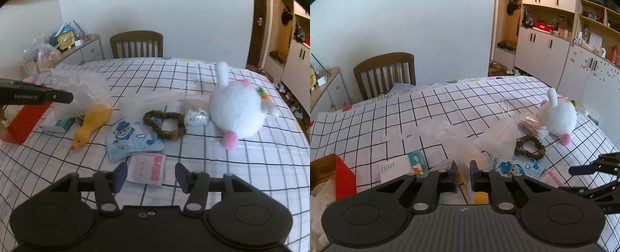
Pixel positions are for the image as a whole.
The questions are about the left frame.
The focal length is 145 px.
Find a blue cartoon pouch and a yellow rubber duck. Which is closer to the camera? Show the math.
Blue cartoon pouch: at (133, 141), depth ~ 22.5 cm
Yellow rubber duck: at (91, 126), depth ~ 25.2 cm
Comparison: 22.5 < 25.2
Closer: blue cartoon pouch
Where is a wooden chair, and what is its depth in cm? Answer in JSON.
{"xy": [136, 44], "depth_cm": 101.0}
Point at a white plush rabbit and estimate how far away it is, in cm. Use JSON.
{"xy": [238, 110], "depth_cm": 18.6}
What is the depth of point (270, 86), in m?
0.34
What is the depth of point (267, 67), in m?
1.91
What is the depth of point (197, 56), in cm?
105.1
